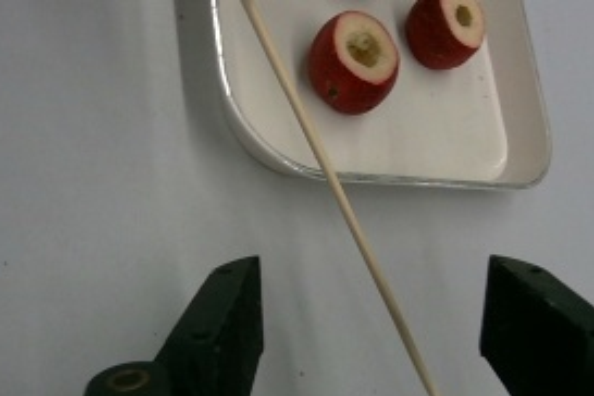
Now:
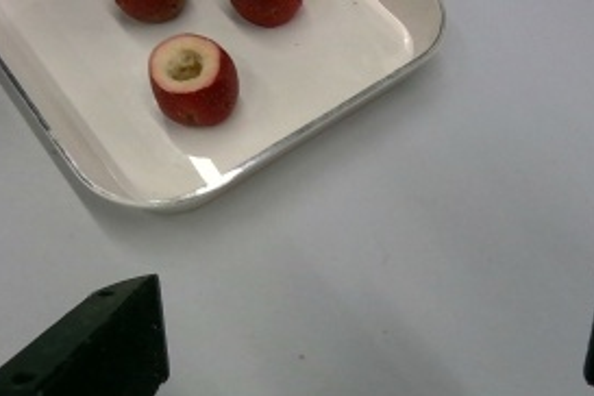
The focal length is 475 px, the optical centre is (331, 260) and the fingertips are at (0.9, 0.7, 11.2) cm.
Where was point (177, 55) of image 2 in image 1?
[361, 33]
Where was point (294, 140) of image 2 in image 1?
[394, 183]
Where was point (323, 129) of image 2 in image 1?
[411, 186]
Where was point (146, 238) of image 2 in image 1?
[227, 169]
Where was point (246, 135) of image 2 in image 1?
[360, 145]
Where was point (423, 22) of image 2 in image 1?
[525, 158]
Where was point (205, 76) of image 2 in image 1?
[376, 73]
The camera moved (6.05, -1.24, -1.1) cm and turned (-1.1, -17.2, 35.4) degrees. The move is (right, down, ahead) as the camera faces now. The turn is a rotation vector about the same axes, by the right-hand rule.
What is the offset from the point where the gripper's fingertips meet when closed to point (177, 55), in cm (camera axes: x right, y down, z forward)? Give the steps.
Same point in image 1: (361, 33)
Lens distortion: small
Without the rotation = (361, 33) rotated by (1.1, 17.2, -35.4) degrees = (354, 0)
Shift in x = 354 - 177 = 177 px
Pixels from centre = 354 - 331 = 23 px
Depth = (focal length * move right - pixels from centre * move ahead) / shift = (475 * 6.05 - 23 * (-1.1)) / 177 = (2873.75 - (-25.3)) / 177 = 2899.05 / 177 = 16.4 cm
Right of the camera = (x - centre x) * depth / focal length = (177 - 331) * 16.4 / 475 = -5.3 cm
Down from the camera = (y - centre y) * depth / focal length = (55 - 260) * 16.4 / 475 = -7.1 cm
From the fingertips = (right, down, depth) - fingertips = (-5.3, -7.1, 16.4) - (0.9, 0.7, 11.2) = (-6.2, -7.8, 5.2) cm
Between the fingers? no
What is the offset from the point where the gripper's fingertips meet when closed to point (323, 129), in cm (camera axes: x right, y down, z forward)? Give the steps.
Same point in image 1: (411, 186)
Lens distortion: small
Without the rotation = (411, 186) rotated by (1.1, 17.2, -35.4) degrees = (492, 90)
Shift in x = 492 - 323 = 169 px
Pixels from centre = 492 - 331 = 161 px
Depth = (focal length * move right - pixels from centre * move ahead) / shift = (475 * 6.05 - 161 * (-1.1)) / 169 = (2873.75 - (-177.1)) / 169 = 3050.85 / 169 = 18.1 cm
Right of the camera = (x - centre x) * depth / focal length = (323 - 331) * 18.1 / 475 = -0.3 cm
Down from the camera = (y - centre y) * depth / focal length = (129 - 260) * 18.1 / 475 = -5.0 cm
From the fingertips = (right, down, depth) - fingertips = (-0.3, -5.0, 18.1) - (0.9, 0.7, 11.2) = (-1.2, -5.7, 6.9) cm
Between the fingers? no
